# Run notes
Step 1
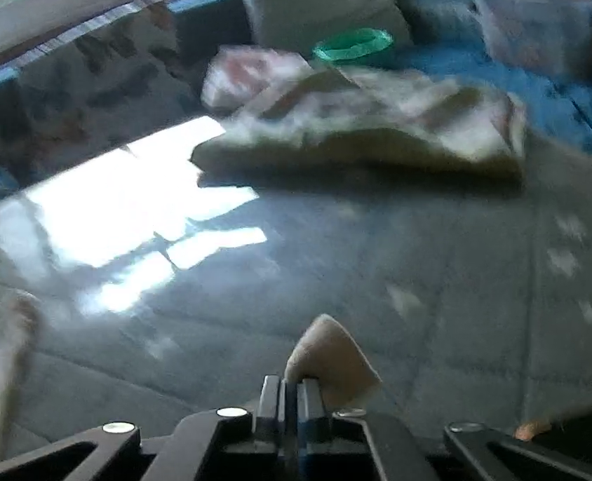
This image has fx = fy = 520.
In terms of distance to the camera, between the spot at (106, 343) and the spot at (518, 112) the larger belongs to the spot at (518, 112).
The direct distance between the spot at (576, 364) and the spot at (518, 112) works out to 10.7 inches.
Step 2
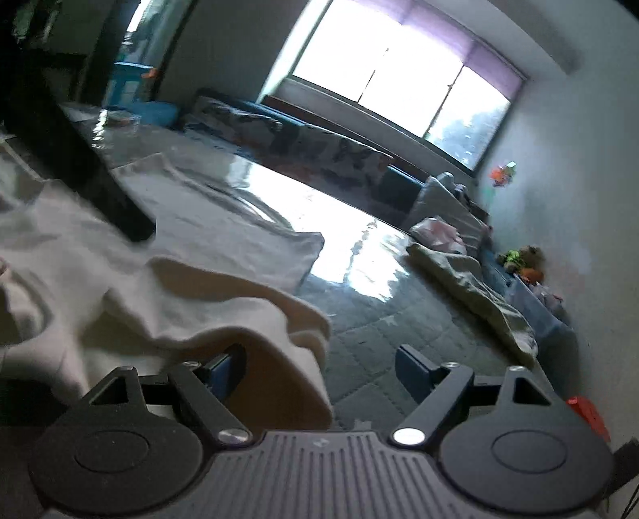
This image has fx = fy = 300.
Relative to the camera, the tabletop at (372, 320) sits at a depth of 11.7 inches.
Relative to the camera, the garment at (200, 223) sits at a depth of 12.0 inches.
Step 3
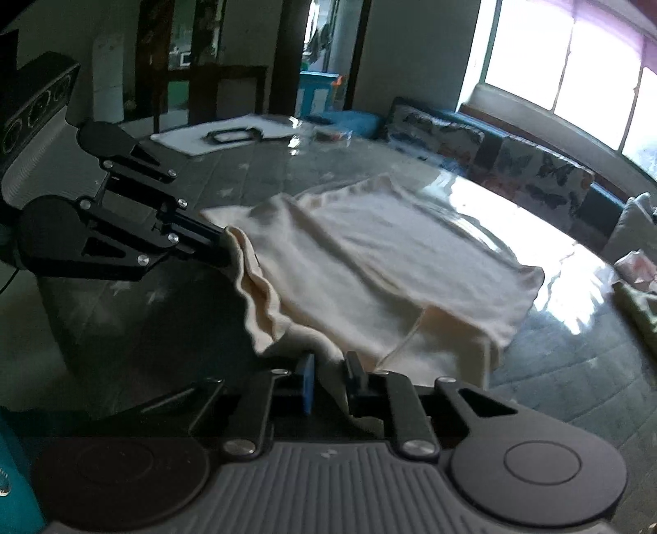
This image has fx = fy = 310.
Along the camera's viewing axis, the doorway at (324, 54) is 127.1 inches out.
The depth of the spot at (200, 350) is 7.5 inches.
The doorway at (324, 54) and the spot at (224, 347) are 171.7 inches apart.
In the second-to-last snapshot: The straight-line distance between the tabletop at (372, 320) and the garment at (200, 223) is 8.2 inches.
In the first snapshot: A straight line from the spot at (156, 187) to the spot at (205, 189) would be 2.3 inches long.
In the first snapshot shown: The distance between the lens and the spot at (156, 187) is 18.5 inches.
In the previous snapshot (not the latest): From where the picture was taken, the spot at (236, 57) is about 65.3 inches away.
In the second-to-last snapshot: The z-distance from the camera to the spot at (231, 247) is 11.5 inches.
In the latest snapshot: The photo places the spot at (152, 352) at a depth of 7.1 inches.
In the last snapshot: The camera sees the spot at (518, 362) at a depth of 8.8 inches.
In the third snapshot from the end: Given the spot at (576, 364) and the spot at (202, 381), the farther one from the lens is the spot at (202, 381).
